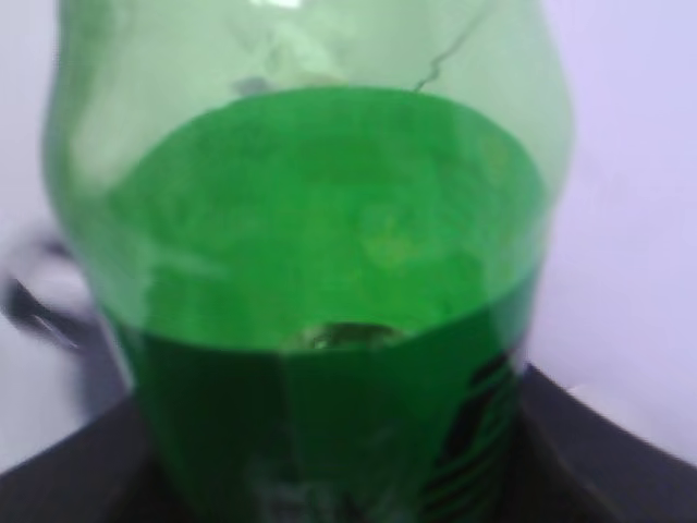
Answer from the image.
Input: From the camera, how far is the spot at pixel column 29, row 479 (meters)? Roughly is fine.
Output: 0.06 meters
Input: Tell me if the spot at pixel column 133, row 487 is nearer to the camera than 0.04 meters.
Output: no
